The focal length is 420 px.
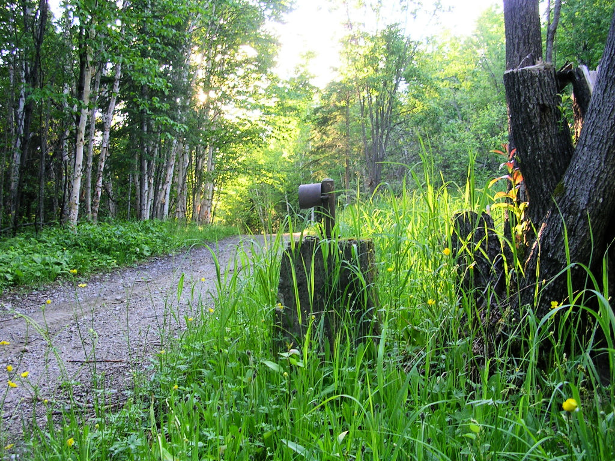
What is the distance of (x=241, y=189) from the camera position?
24.8 metres

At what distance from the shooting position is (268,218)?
264cm

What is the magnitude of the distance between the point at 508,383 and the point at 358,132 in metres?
17.3

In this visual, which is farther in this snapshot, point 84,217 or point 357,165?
point 357,165

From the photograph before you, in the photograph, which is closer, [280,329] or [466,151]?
[280,329]

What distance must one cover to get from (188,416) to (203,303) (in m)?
2.66

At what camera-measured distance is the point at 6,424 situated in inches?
84.2

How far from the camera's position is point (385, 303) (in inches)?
93.9

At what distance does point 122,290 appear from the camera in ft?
18.4

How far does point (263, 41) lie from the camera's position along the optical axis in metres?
16.3

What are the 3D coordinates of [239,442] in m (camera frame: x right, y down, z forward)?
(-0.26, 0.80, 1.58)

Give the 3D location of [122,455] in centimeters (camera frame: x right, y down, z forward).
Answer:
(-75, 92, 171)

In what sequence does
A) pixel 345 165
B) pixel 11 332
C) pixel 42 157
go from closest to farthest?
pixel 11 332, pixel 42 157, pixel 345 165

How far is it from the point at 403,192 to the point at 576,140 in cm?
105

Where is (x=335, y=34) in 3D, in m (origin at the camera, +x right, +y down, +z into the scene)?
(0.99, -6.94, 14.80)

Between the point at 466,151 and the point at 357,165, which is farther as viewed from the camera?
the point at 357,165

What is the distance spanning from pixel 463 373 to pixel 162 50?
1247 cm

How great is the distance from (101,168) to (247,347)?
10081mm

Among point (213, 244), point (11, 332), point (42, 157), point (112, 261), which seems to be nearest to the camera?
point (11, 332)

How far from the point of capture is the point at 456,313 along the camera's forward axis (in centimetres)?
221

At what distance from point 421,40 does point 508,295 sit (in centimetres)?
1452

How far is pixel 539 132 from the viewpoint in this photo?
2.43 metres

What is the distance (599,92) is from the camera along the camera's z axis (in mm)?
2137
